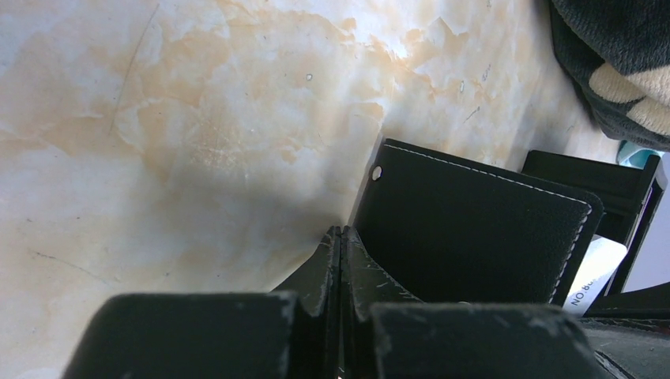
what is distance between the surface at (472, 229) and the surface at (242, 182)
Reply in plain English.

~8.3 cm

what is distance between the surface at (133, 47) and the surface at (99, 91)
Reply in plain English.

~1.4 cm

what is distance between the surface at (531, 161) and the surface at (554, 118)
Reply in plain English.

~5.3 cm

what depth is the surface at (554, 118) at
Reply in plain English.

Approximately 29.0 cm.

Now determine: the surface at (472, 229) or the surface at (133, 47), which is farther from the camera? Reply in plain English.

The surface at (472, 229) is the farther one.

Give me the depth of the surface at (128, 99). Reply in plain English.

Roughly 8.8 cm.

